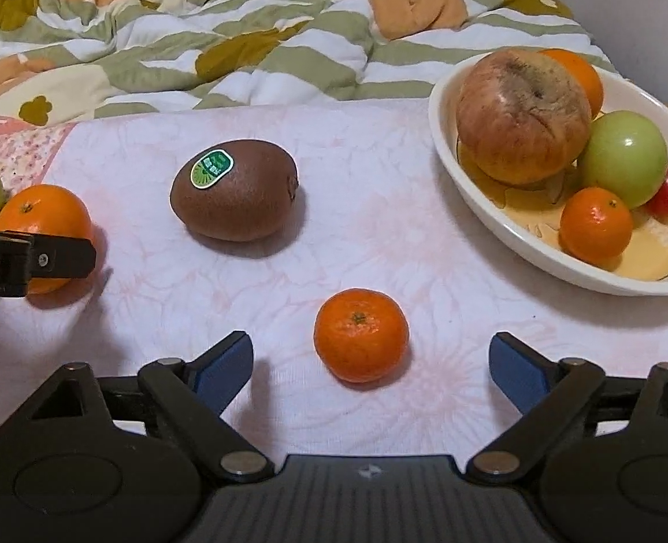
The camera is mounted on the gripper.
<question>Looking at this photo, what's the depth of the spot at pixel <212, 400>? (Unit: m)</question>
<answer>About 0.108 metres</answer>
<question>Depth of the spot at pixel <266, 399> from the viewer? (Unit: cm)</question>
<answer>About 16.5 centimetres</answer>
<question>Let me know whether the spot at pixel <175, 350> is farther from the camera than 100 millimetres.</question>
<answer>Yes</answer>
